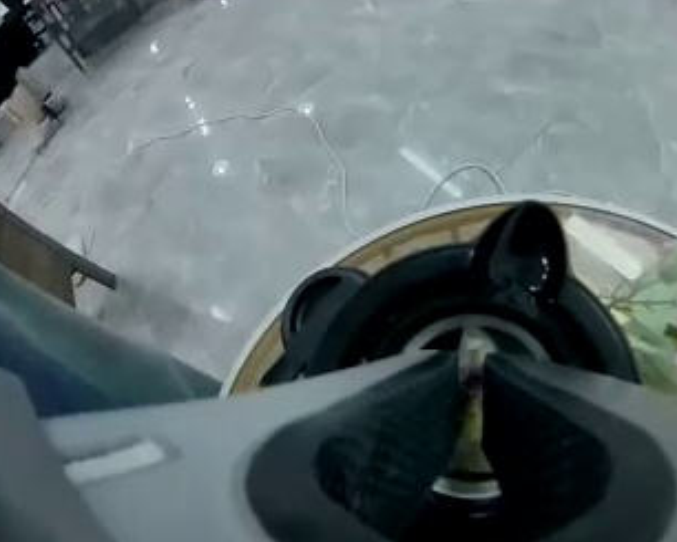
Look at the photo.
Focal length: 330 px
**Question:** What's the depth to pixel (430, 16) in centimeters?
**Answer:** 115.9 cm

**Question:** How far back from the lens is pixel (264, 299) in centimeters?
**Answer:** 93.8 cm

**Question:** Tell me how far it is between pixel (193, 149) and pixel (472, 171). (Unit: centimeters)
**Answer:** 106.8 cm

